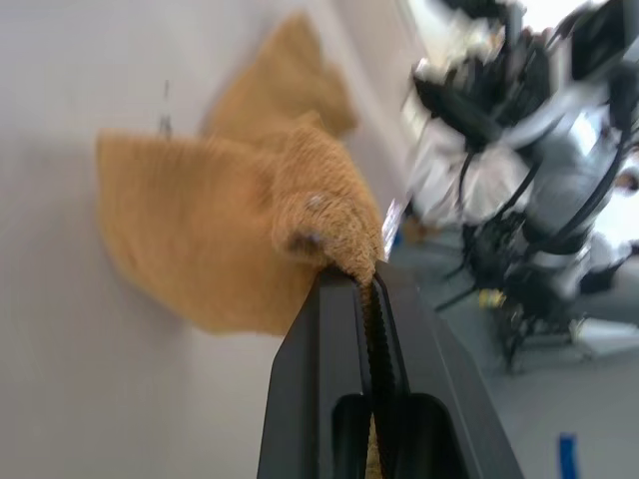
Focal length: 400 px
Point (375,282) lies at roughly 7.9 centimetres from the camera.
Point (96,278) lies at roughly 12.3 centimetres from the camera.
Point (193,211) lies at roughly 11.5 centimetres from the camera.
Point (218,172) lies at roughly 11.6 centimetres from the camera.
Point (272,269) lies at roughly 9.8 centimetres from the camera.
Point (268,266) lies at roughly 9.9 centimetres from the camera.
The distance separating point (268,266) and point (60,149) is roughly 8.2 centimetres.
Point (60,149) lies at roughly 12.4 centimetres from the camera.
